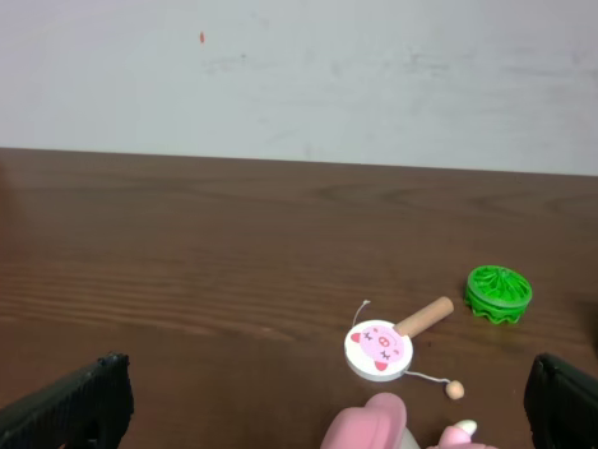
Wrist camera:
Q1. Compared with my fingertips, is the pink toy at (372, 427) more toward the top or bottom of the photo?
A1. bottom

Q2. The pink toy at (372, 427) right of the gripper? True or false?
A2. true

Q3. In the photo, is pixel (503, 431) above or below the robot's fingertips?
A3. below

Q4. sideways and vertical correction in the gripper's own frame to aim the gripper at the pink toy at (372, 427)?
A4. 25mm right / 106mm down

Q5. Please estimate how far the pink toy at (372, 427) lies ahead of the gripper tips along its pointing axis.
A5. 70mm

